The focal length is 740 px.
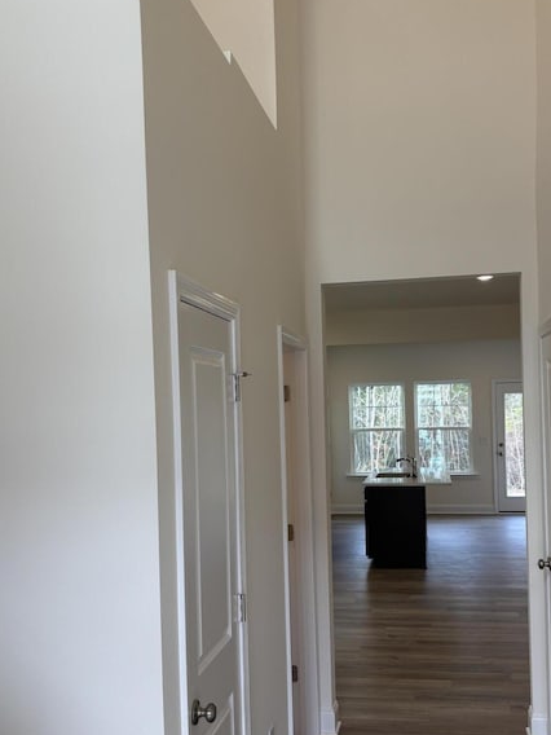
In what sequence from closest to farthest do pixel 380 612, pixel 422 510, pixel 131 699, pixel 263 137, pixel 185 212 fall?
1. pixel 131 699
2. pixel 185 212
3. pixel 263 137
4. pixel 380 612
5. pixel 422 510

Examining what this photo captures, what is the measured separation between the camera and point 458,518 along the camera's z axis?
36.8ft

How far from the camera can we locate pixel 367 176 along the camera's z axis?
4.14 metres

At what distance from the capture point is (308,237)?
415 centimetres

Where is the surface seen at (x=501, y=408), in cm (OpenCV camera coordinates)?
(353, 64, 1152)

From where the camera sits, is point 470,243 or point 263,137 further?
point 470,243

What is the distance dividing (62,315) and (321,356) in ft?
8.13

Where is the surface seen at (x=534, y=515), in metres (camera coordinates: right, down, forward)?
(1.37, 0.78, 3.85)

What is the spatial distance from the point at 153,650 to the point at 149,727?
0.60 feet

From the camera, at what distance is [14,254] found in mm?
1785

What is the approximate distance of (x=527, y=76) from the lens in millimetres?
3998

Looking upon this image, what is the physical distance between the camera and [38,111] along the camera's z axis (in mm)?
1787

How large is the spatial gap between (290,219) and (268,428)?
1.23 meters

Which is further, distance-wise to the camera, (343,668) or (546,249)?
(343,668)

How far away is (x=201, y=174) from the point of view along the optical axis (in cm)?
217

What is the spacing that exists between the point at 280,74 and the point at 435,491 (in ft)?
30.0

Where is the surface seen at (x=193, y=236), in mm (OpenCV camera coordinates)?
(-226, -360, 2068)

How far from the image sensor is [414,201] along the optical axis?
409 centimetres

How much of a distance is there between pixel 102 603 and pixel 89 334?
0.63 m

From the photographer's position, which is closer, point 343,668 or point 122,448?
point 122,448

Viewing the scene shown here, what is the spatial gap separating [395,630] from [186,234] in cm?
454

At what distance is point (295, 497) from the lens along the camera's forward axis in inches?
155

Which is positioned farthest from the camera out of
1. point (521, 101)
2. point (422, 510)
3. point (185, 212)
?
point (422, 510)
